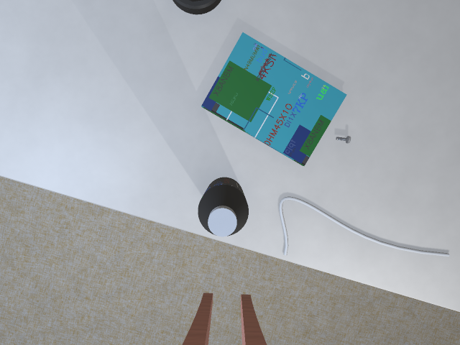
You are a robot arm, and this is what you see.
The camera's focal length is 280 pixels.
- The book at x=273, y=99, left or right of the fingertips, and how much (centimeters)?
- Looks like 6.8 cm to the right.
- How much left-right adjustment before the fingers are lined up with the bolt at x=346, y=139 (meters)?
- Just about 0.186 m to the right.
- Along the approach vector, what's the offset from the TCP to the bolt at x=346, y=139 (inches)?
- Estimated 12.7 in.
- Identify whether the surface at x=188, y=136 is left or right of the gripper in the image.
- Should be left.
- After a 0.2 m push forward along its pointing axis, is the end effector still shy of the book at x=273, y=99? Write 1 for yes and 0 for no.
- 1
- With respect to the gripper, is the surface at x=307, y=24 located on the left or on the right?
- From what I can see, right.
